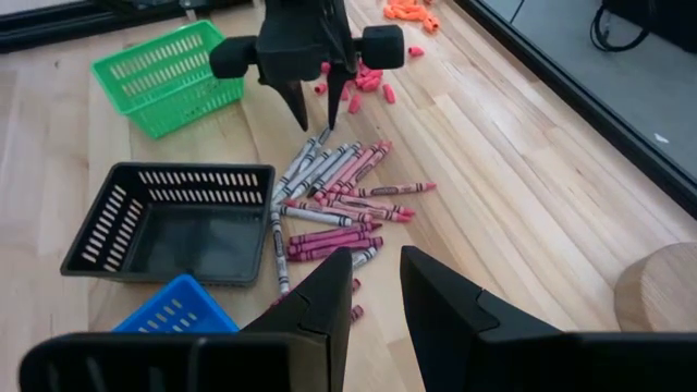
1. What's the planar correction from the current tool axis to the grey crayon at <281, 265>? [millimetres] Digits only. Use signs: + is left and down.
[+71, +114]
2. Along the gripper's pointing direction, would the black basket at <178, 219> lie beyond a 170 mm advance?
yes
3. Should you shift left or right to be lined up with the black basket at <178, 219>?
left
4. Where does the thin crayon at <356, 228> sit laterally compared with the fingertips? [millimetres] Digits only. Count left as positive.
+2
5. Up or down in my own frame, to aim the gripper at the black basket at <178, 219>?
down
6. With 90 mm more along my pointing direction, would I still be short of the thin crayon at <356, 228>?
yes
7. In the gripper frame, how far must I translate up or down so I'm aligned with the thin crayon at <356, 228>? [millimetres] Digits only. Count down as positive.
+93
